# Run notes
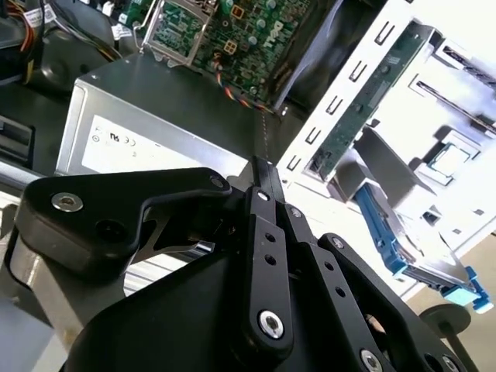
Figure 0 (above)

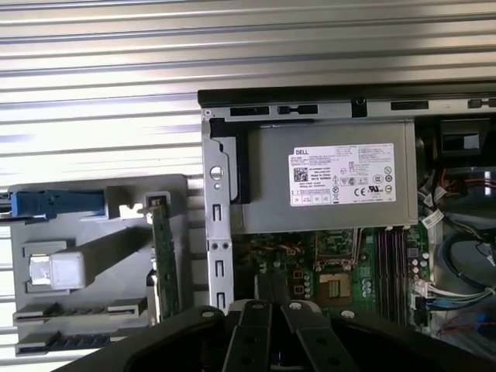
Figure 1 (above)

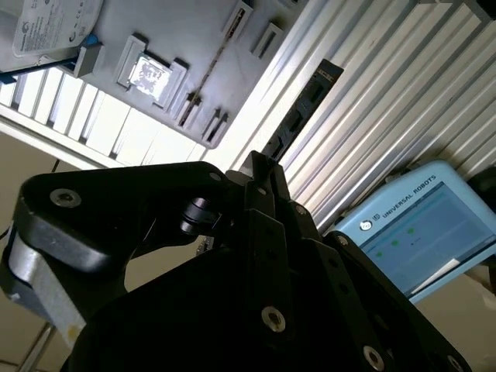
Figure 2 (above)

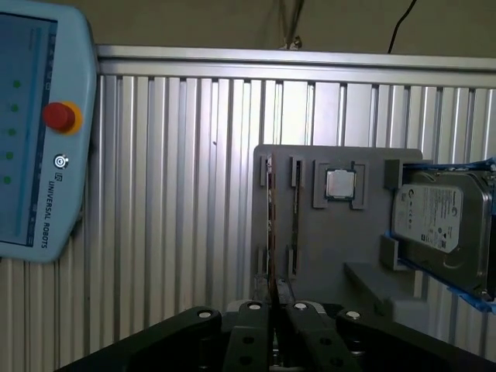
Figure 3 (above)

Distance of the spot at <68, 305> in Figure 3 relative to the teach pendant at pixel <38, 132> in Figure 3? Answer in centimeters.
Roughly 22.2 centimeters.
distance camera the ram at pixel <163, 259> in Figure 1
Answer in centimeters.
I'd say 31.4 centimeters.
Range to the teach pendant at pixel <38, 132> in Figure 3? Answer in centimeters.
It's 34.7 centimeters away.
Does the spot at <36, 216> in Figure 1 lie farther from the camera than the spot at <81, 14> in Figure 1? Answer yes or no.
no
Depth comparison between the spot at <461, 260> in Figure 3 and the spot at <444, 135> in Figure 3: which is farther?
The spot at <444, 135> in Figure 3 is the farther one.
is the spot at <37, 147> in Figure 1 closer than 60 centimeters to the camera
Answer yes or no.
yes
